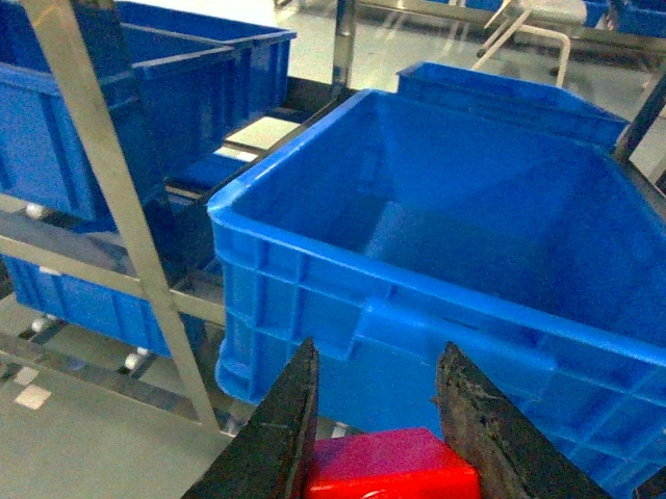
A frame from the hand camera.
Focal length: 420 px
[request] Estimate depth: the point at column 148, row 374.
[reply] From where the picture was taken, the point at column 148, row 374 is about 40.1 inches away.
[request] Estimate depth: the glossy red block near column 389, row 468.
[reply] From where the picture was taken, the glossy red block near column 389, row 468 is about 2.9 inches away.
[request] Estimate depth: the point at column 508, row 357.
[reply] From where the picture was taken, the point at column 508, row 357 is about 8.3 inches away.
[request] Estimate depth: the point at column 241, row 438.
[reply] From where the picture was taken, the point at column 241, row 438 is about 2.7 inches away.
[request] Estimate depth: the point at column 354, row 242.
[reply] From where the picture was taken, the point at column 354, row 242 is about 22.1 inches away.
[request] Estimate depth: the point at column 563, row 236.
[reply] From where the picture was taken, the point at column 563, row 236 is about 21.9 inches away.
